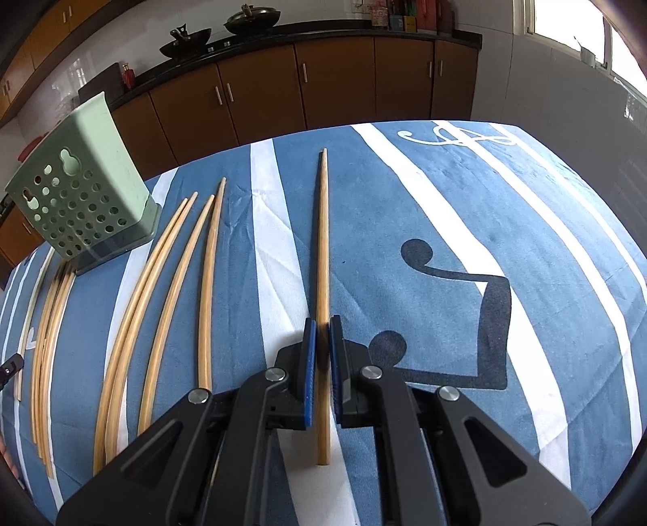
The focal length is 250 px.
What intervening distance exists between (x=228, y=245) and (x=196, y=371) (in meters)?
0.095

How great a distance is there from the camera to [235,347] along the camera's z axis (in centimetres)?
12.9

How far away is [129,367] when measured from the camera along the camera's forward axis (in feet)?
0.395

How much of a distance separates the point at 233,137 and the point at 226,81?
33.4 centimetres

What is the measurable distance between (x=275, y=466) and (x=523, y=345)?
15.3 cm

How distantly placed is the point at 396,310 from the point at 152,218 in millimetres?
231

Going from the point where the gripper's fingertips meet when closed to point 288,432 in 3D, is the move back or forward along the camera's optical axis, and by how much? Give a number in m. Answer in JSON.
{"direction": "back", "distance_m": 0.030}

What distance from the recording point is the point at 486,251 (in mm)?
154

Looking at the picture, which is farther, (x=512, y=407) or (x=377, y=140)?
(x=377, y=140)

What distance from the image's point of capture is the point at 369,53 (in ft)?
3.112

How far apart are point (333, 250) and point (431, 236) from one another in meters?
0.072

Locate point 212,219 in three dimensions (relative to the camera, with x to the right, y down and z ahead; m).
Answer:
(-0.092, -0.036, 0.192)

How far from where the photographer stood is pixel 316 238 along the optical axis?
0.572 feet

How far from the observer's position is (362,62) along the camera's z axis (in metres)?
0.993

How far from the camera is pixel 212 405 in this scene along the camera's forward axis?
0.064 m

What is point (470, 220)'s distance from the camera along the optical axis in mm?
175

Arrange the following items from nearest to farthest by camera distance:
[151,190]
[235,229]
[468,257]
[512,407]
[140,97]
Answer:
[512,407], [468,257], [235,229], [151,190], [140,97]

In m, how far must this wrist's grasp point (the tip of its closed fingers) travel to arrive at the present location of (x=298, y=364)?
0.043

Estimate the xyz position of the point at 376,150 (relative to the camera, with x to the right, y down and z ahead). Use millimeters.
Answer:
(58, -123, 250)

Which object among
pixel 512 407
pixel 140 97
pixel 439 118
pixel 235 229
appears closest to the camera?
pixel 512 407

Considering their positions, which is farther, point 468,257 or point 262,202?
point 262,202

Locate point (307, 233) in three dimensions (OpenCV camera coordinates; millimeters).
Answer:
(-12, -21, 178)

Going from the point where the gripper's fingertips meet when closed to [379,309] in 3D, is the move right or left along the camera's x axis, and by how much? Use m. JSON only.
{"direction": "right", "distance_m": 0.030}

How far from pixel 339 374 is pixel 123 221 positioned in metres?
0.220

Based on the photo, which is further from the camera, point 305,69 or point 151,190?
point 305,69

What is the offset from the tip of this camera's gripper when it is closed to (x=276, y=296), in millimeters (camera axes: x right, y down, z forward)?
(-29, -16, 19)

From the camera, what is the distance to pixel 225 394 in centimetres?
7.2
